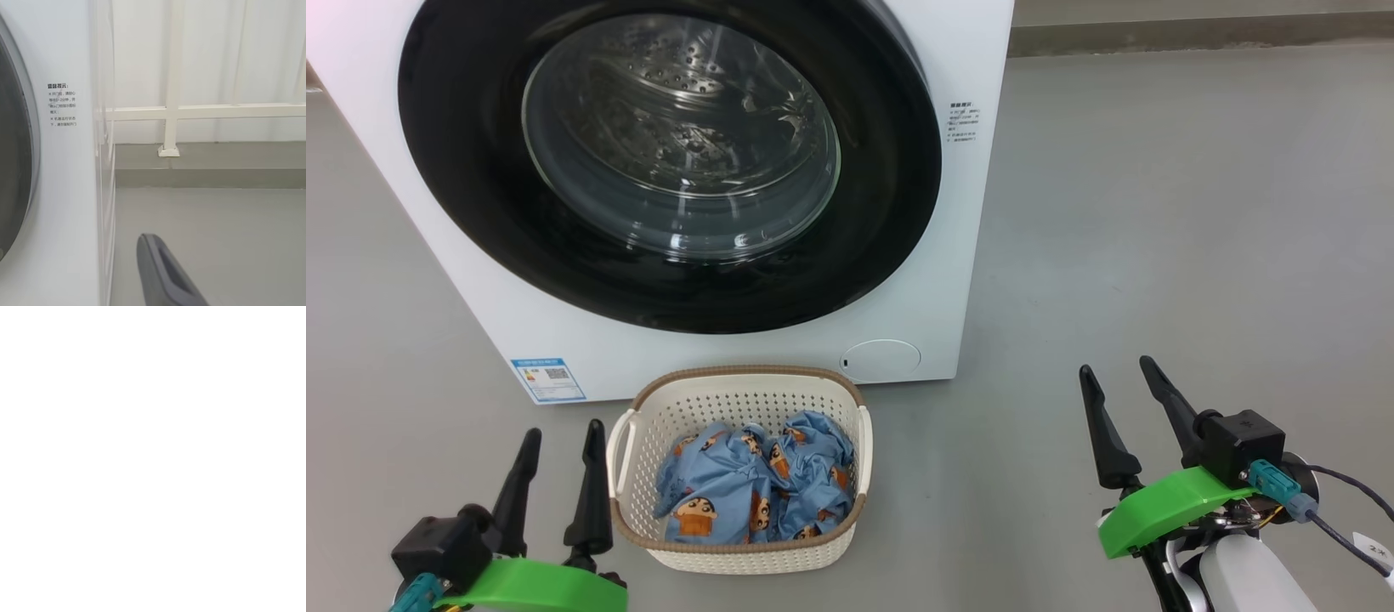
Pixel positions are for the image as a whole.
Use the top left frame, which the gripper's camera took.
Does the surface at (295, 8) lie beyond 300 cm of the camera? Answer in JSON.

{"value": false}

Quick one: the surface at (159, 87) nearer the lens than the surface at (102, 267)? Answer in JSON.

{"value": false}

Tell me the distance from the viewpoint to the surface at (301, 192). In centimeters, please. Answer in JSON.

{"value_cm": 131}

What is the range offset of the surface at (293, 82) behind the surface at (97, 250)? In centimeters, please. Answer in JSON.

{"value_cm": 94}

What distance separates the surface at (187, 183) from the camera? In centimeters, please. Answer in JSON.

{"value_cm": 132}

